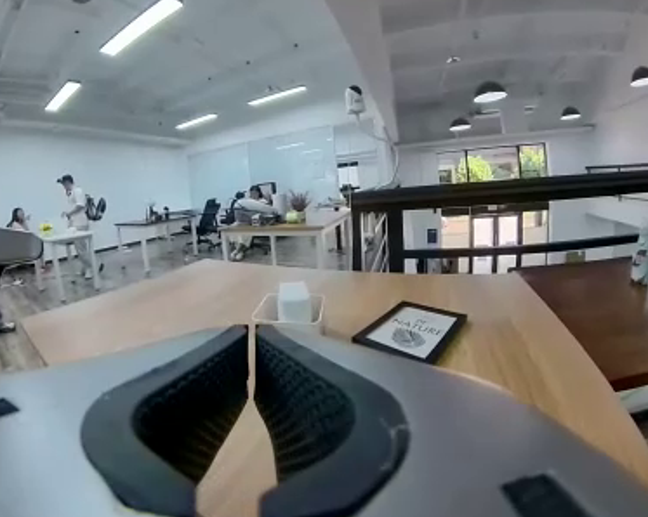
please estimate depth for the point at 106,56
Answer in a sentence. In this image, the depth of the point at 106,56 is roughly 2.44 m.
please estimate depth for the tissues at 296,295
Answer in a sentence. In this image, the depth of the tissues at 296,295 is roughly 0.48 m.
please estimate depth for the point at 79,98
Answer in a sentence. In this image, the depth of the point at 79,98 is roughly 3.15 m.
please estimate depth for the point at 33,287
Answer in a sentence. In this image, the depth of the point at 33,287 is roughly 2.32 m.
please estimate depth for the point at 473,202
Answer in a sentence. In this image, the depth of the point at 473,202 is roughly 0.89 m.
